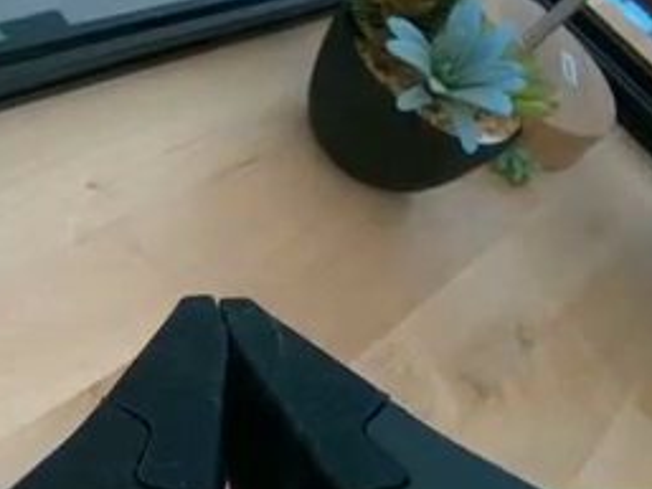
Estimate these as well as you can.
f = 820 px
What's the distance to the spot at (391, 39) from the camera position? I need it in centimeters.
Roughly 34.8 cm.
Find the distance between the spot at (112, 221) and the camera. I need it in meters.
About 0.307 m from the camera.
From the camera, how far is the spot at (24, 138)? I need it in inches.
Approximately 11.9 in.
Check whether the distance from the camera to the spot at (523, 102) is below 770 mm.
Yes.
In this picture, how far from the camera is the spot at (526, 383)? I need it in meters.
Maybe 0.397 m.
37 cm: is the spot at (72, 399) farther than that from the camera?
No.
